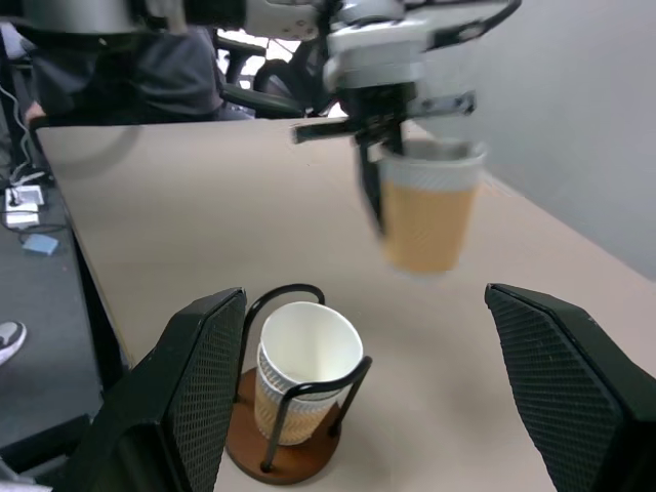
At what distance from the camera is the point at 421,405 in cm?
37.4

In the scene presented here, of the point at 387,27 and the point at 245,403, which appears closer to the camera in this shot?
the point at 387,27

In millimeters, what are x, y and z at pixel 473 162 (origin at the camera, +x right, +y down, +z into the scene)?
(91, -52, 243)

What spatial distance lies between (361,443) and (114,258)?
1.027 ft

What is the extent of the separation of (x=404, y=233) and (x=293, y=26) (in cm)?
18.1

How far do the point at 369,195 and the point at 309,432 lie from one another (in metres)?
0.18

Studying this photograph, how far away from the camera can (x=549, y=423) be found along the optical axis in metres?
0.08

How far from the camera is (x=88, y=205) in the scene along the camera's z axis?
1.591ft

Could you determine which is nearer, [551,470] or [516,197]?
[551,470]

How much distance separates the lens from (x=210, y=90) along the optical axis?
111.4 centimetres

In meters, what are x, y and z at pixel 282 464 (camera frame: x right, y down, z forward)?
(-0.031, 0.164, 0.303)

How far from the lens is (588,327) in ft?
0.24

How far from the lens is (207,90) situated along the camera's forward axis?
1107mm

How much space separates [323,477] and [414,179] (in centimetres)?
23.2

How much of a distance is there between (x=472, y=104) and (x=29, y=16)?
11.60 inches

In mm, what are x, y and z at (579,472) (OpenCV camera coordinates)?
(43, 38, 68)

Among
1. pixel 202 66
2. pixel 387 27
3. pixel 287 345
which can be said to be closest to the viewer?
pixel 387 27

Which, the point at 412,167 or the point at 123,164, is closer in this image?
the point at 412,167

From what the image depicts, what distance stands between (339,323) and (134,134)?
514 millimetres

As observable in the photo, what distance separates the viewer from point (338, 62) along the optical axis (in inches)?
8.29

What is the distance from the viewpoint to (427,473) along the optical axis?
329mm

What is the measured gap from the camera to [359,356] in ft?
0.88

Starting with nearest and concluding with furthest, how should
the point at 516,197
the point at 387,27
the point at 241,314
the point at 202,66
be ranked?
1. the point at 241,314
2. the point at 387,27
3. the point at 516,197
4. the point at 202,66
